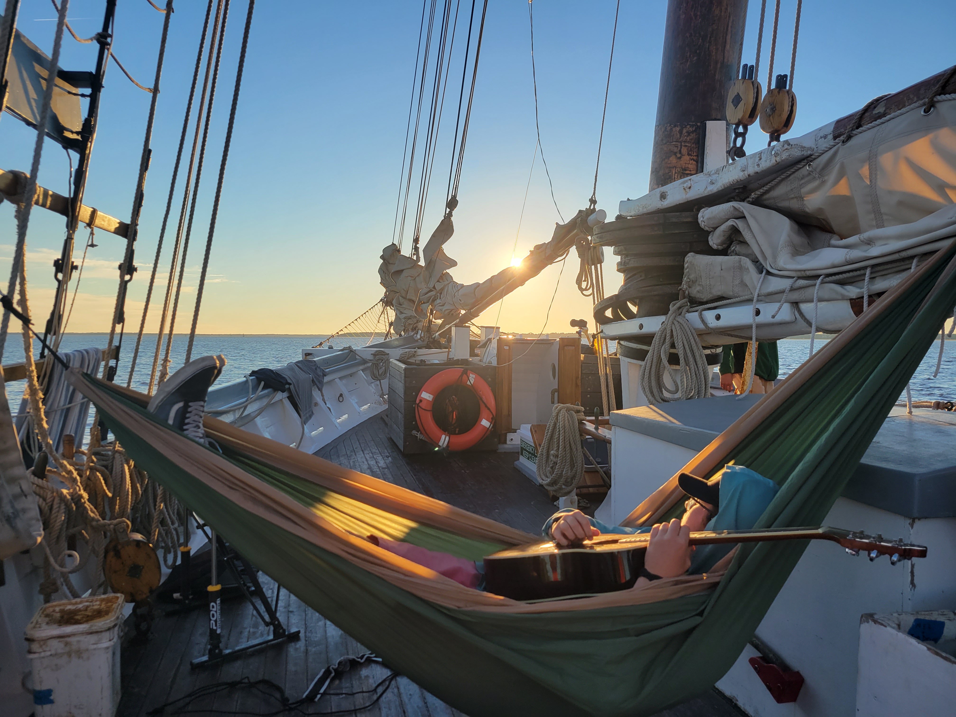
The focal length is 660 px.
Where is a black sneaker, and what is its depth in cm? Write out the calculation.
Pixel: (187, 395)
Endpoints: (172, 425), (209, 356)
Apparent span = sqrt((209 - 172)^2 + (425 - 356)^2) = 78 px
Real span: about 22.6 cm
Distance = focal length * real span / apparent span = 660 * 22.6 / 78 = 191.2 cm
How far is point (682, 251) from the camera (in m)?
2.825
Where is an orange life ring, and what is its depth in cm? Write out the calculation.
Pixel: (430, 419)
Endpoints: (446, 447), (465, 368)
Apparent span = sqrt((465 - 446)^2 + (447 - 368)^2) = 81 px
Real span: about 61.4 cm
Distance = focal length * real span / apparent span = 660 * 61.4 / 81 = 500.3 cm
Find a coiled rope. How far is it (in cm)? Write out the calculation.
Pixel: (686, 360)
Endpoints: (672, 400), (681, 299)
Apparent span = sqrt((681 - 672)^2 + (400 - 299)^2) = 101 px
Real span: about 43.1 cm
Distance = focal length * real span / apparent span = 660 * 43.1 / 101 = 281.6 cm
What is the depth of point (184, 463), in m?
1.719
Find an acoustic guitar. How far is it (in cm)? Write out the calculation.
Pixel: (626, 558)
Endpoints: (485, 574), (924, 547)
Apparent span = sqrt((924 - 485)^2 + (574 - 547)^2) = 440 px
Real span: about 107.6 cm
Distance = focal length * real span / apparent span = 660 * 107.6 / 440 = 161.4 cm
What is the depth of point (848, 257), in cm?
210.8
